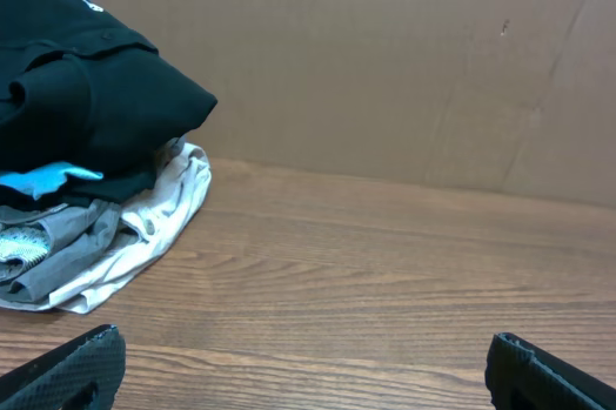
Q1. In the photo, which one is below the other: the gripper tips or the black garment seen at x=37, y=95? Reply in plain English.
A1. The gripper tips appear below the black garment seen at x=37, y=95 in the photo.

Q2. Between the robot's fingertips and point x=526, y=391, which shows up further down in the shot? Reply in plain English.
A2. In the shot, point x=526, y=391 appears further down.

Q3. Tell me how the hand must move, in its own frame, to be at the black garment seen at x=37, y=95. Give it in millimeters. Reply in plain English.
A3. Shift 183 millimeters left, 31 millimeters up and 193 millimeters forward.

